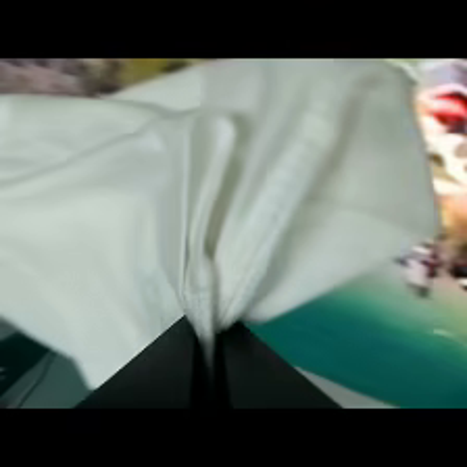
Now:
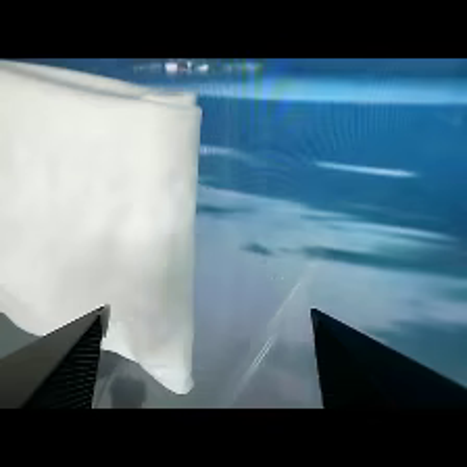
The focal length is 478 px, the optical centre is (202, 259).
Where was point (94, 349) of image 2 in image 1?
on the gripper
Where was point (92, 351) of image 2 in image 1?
on the gripper
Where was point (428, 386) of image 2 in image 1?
on the gripper
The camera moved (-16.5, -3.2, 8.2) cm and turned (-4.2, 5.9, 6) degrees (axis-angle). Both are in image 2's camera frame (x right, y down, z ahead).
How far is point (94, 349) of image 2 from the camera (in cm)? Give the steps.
Same point in image 1: it moves with the camera, so can't triangulate
Estimated depth ≈ 17.7 cm
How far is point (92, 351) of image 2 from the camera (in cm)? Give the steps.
Same point in image 1: it moves with the camera, so can't triangulate
Estimated depth ≈ 17.5 cm
